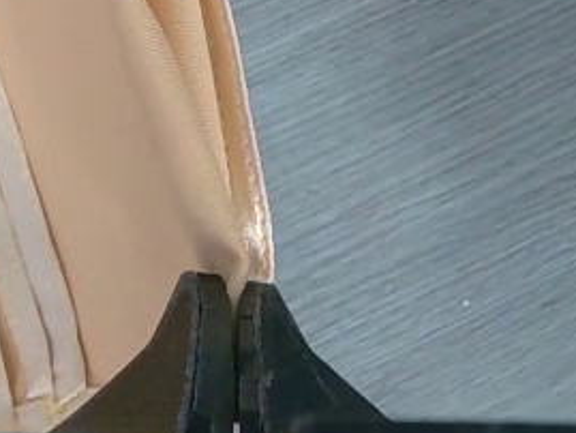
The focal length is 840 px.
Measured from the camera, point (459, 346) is 25.1 cm away.
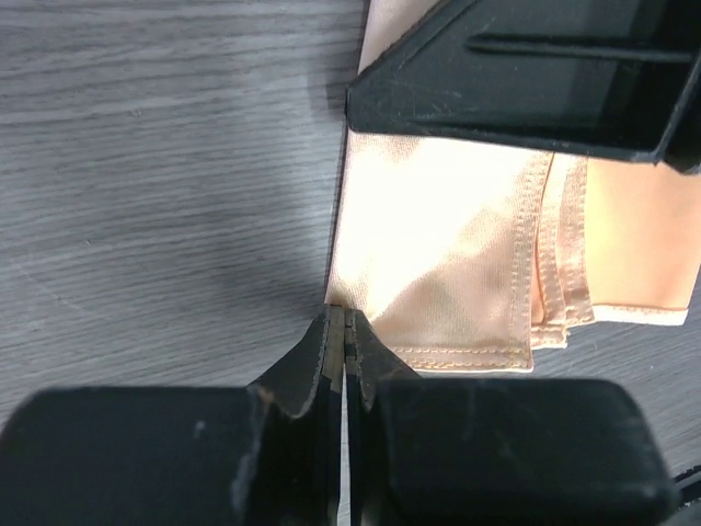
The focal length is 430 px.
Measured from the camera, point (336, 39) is 12.5 cm away.
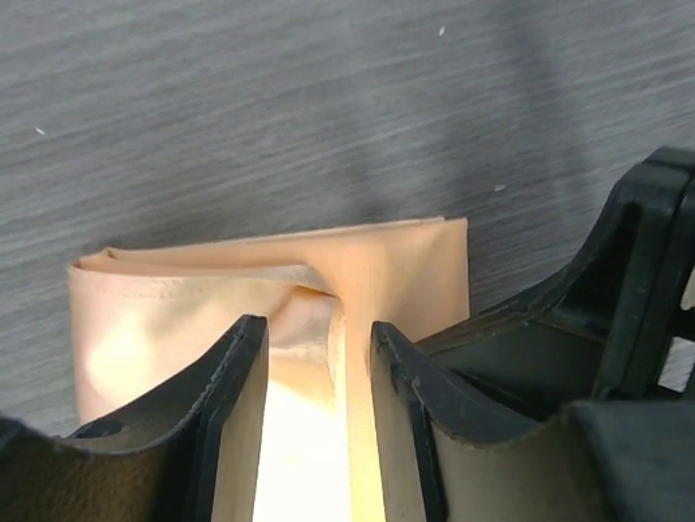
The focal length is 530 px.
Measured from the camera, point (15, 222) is 19.0 cm away.
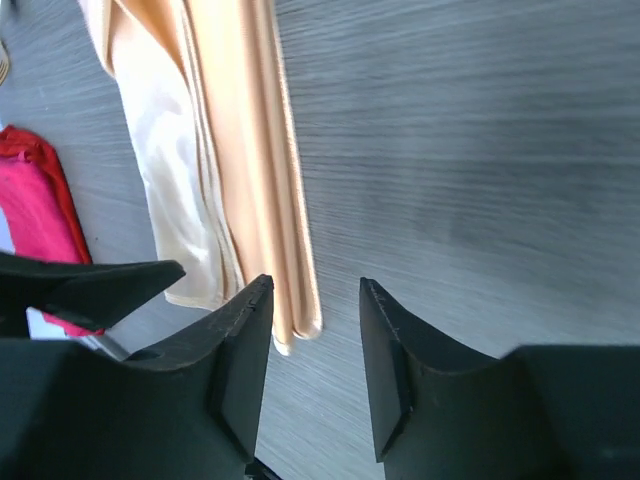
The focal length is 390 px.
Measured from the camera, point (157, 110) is 25.4 cm away.
